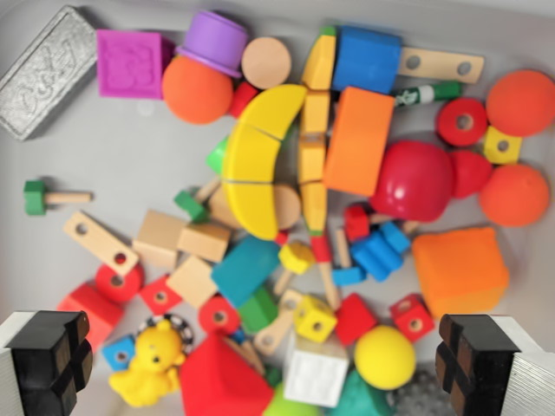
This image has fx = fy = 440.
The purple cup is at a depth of 365 mm.
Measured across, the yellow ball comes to 66 mm.
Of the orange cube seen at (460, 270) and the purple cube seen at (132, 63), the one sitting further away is the orange cube.
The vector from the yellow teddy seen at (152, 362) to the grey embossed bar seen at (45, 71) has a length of 302 mm.
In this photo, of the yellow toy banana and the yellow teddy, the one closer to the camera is the yellow toy banana.
